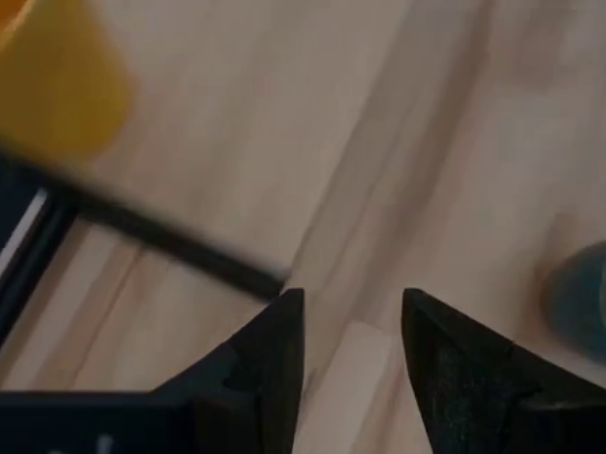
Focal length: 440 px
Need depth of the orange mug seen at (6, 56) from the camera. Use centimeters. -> 15.3 cm
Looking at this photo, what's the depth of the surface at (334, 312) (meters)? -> 0.368 m
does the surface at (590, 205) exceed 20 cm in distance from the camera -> yes
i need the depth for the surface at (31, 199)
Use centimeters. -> 37.6 cm
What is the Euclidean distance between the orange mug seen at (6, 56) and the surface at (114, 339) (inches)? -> 10.4 in
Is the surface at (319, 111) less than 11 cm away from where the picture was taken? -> no
